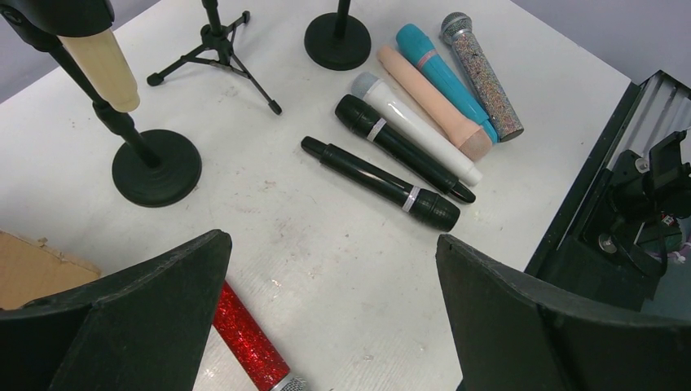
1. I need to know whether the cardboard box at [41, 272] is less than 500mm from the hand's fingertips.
Yes
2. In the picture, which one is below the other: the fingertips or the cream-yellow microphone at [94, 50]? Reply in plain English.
In the picture, the fingertips are below the cream-yellow microphone at [94, 50].
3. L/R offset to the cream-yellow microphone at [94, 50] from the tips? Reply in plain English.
171mm to the left, roughly.
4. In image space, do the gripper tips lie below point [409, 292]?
No.
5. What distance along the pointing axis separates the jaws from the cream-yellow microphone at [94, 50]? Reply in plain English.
151mm.
